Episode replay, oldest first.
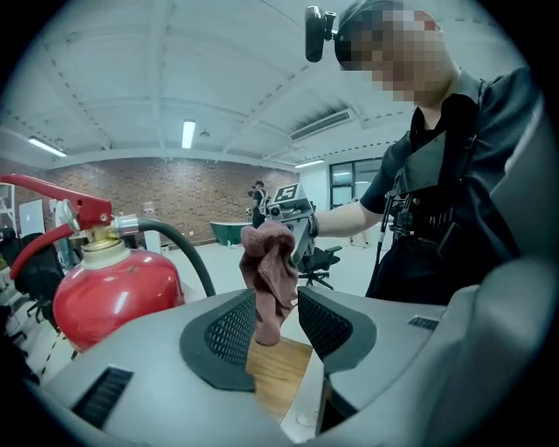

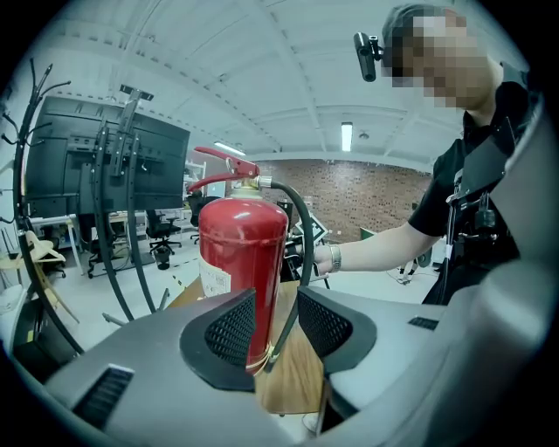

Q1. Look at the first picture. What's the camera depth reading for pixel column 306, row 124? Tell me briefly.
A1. Close to 2.58 meters.

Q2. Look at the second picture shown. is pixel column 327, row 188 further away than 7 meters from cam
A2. nope

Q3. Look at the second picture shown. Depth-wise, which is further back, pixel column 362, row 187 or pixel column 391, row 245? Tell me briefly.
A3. Pixel column 362, row 187 is more distant.

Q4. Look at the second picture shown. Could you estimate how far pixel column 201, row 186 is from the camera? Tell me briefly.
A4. That's 0.19 meters.

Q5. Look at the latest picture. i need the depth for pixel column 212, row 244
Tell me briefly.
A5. It's roughly 0.14 meters from the lens.

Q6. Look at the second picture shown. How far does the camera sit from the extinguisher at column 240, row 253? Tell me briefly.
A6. The extinguisher at column 240, row 253 sits about 0.14 meters away.

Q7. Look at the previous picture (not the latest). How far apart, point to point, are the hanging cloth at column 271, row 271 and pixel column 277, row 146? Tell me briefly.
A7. It's about 4.29 meters.

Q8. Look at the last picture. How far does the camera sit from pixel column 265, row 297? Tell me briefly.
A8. The camera is 0.17 meters from pixel column 265, row 297.

